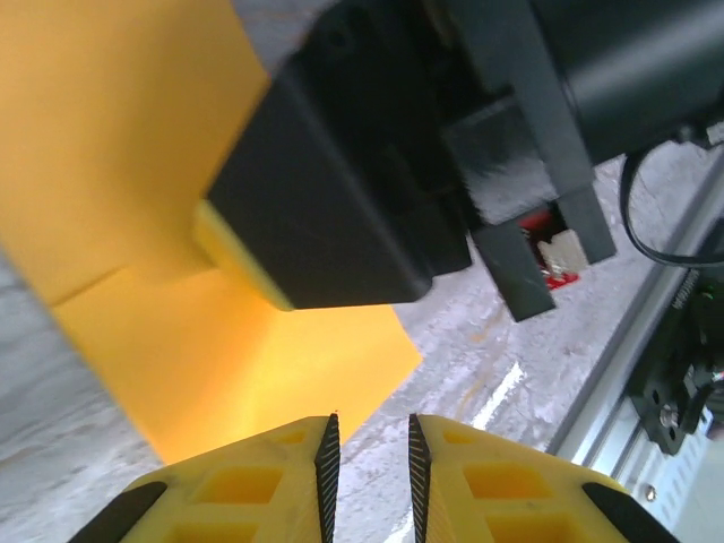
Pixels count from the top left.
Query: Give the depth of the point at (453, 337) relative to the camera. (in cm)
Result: roughly 19.9 cm
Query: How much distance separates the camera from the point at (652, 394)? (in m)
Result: roughly 0.280 m
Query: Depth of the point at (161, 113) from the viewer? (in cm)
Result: roughly 13.4 cm
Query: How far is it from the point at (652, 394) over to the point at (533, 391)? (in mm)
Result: roughly 109 mm
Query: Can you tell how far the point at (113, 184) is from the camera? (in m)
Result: roughly 0.127 m
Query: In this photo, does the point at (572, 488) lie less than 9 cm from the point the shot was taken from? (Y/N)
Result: Y
